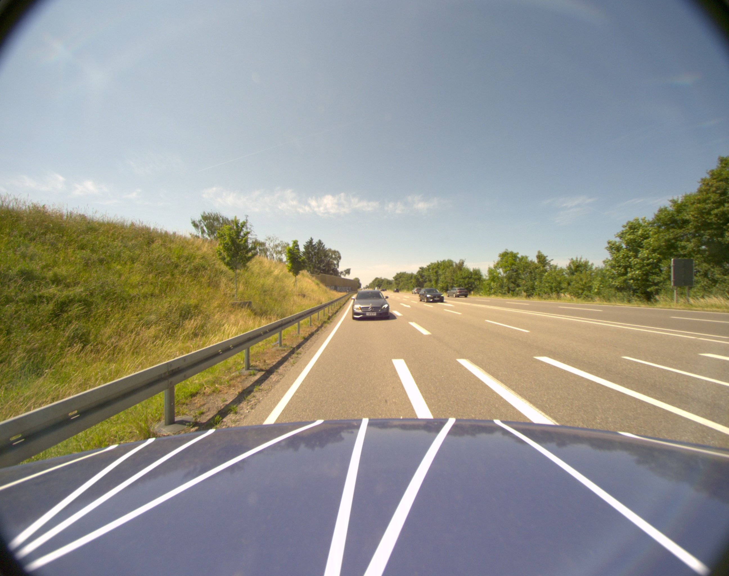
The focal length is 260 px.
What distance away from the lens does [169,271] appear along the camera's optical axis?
13148 millimetres

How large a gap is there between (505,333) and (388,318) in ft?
19.5

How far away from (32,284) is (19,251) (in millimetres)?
2284

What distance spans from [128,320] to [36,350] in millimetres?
2699

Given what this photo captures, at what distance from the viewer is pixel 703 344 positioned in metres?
6.75

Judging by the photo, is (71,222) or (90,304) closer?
(90,304)

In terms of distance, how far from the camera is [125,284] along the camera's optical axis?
36.3 ft

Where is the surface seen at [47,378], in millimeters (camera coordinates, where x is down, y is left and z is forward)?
(2098, 7589, 6100)

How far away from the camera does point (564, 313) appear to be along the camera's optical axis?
14.2 m

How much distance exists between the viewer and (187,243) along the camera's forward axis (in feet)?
55.7

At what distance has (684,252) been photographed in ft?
57.2

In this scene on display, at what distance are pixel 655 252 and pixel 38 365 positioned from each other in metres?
34.5

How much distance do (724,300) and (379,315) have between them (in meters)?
19.9

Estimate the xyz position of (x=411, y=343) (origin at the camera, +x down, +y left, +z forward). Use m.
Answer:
(1.57, -1.36, 7.65)

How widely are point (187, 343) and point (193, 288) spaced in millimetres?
5168

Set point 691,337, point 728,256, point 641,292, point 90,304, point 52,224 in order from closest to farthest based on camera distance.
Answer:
point 691,337 → point 90,304 → point 52,224 → point 728,256 → point 641,292

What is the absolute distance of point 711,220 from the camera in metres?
14.6

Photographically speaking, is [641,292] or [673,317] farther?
[641,292]

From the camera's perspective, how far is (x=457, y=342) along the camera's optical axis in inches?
301

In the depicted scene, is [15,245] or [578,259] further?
[578,259]

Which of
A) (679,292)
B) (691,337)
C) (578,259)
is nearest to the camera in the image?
(691,337)

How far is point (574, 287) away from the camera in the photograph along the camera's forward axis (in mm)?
26490

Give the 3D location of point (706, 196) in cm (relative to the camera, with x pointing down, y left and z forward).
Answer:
(-565, -2035, 1528)
